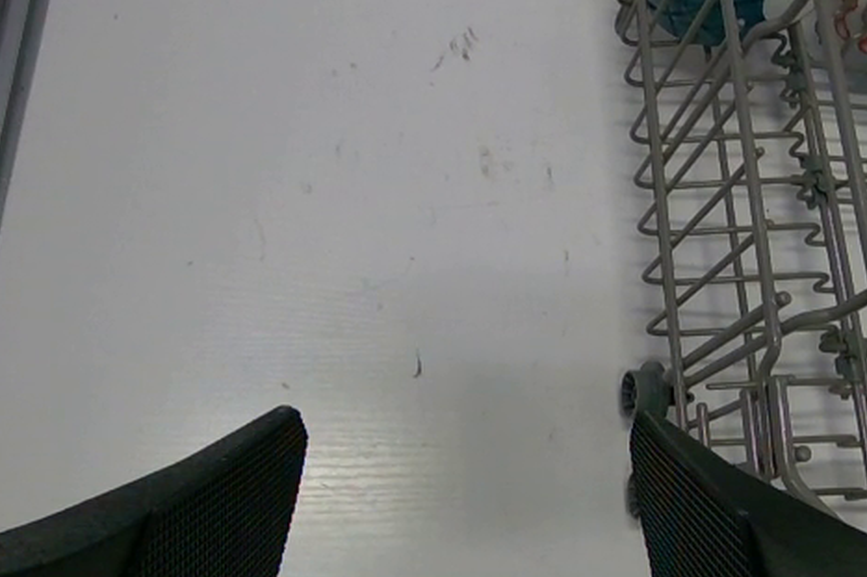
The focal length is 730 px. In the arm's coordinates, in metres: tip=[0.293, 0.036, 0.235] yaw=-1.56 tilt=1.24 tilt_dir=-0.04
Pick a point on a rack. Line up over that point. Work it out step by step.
Rack: pixel (864, 223)
Going straight down, the gripper lands at: (410, 532)
Offset right in the image ≈ 0.124 m
Offset up in the image ≈ 0.076 m
Image right, in the arm's axes = (cos(yaw), sin(yaw)) = (cos(-1.56), sin(-1.56)) = (0.011, -1.000)
Image up, in the arm's axes = (-sin(yaw), cos(yaw)) = (1.000, 0.011)
Move = offset right × image right + offset up × image up = 0.124 × (0.011, -1.000) + 0.076 × (1.000, 0.011) = (0.077, -0.123) m
New position = tip + move = (0.293, 0.036) + (0.077, -0.123) = (0.370, -0.087) m
Length of the move = √(0.077² + (-0.123)²) = 0.145 m
Already lined up (within 0.02 m)? 0.145 ≥ 0.02, so no
